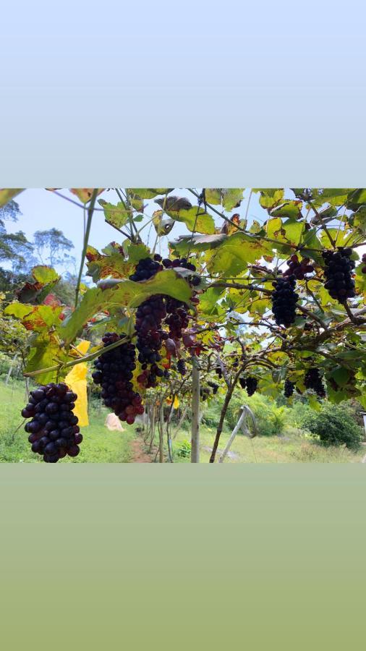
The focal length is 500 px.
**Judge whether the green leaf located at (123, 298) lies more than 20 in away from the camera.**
yes

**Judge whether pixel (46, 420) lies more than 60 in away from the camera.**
no

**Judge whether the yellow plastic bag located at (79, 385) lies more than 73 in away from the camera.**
no

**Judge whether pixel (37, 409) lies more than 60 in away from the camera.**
no

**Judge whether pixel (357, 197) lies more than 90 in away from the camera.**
no

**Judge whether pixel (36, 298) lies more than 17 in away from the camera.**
yes

